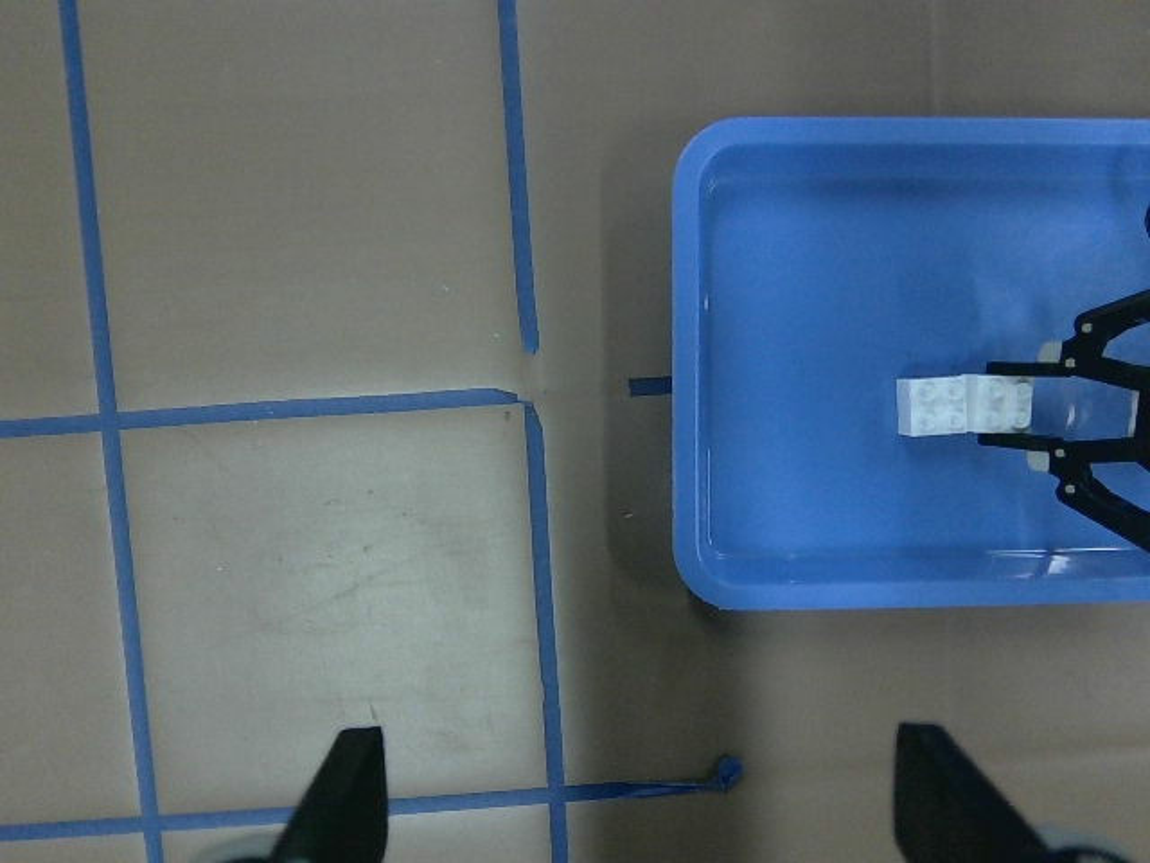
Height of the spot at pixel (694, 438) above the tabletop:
3.3 centimetres
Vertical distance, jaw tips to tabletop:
32.6 centimetres
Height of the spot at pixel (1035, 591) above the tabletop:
3.2 centimetres
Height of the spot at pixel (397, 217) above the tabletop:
0.0 centimetres
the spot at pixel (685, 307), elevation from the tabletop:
3.3 centimetres
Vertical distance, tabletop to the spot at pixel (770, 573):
1.7 centimetres
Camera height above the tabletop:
48.1 centimetres
